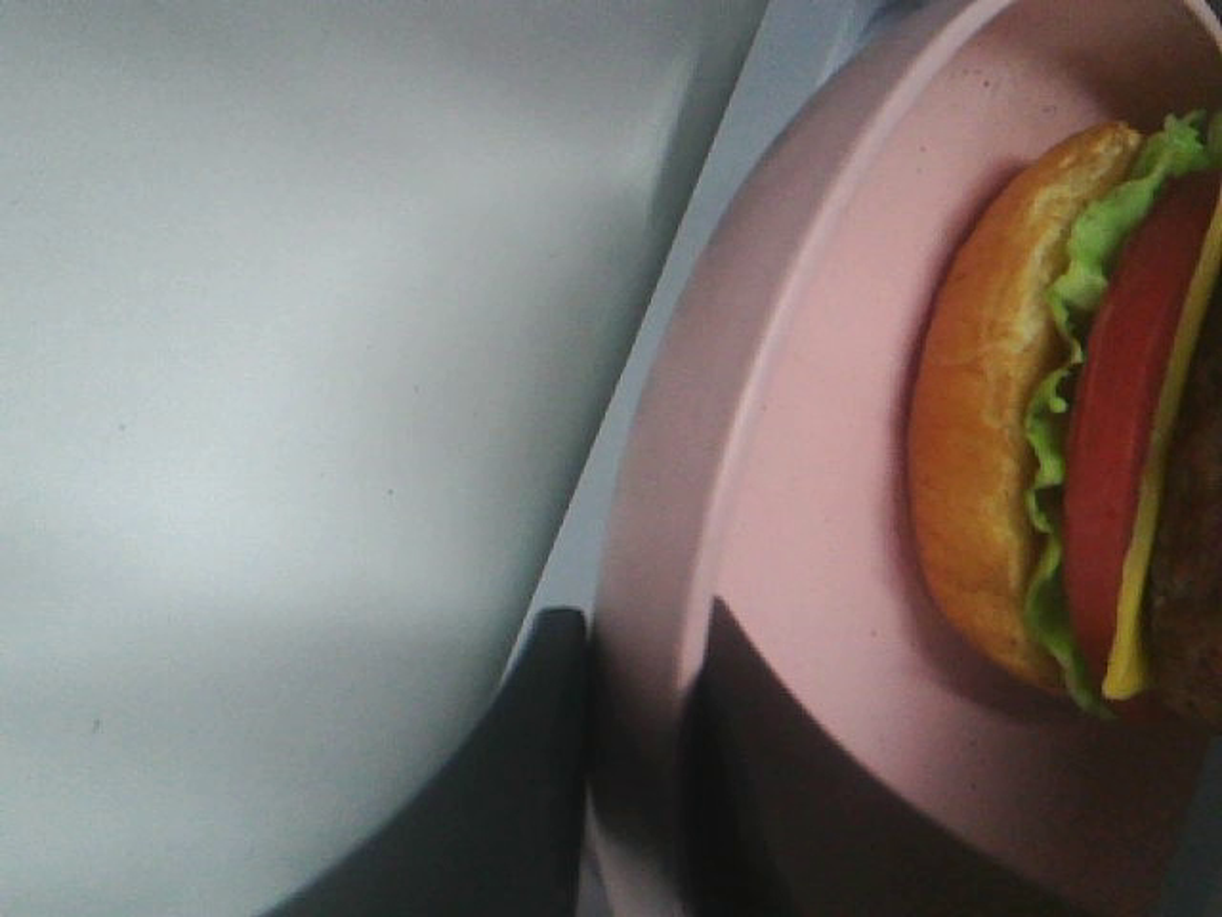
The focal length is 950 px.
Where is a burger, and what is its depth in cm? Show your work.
Location: (1066, 419)
Opposite edges: (1064, 140), (1064, 692)
Span in pixels = 692 − 140 = 552 px
Physical span ≈ 9.1 cm
Depth = focal length × physical span / span in pixels = 950 × 9.1 / 552 = 15.7 cm
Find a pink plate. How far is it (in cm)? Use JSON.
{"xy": [760, 486], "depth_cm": 14.1}
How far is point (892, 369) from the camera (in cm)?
16.0
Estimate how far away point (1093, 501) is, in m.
0.15
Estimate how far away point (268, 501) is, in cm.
19.5
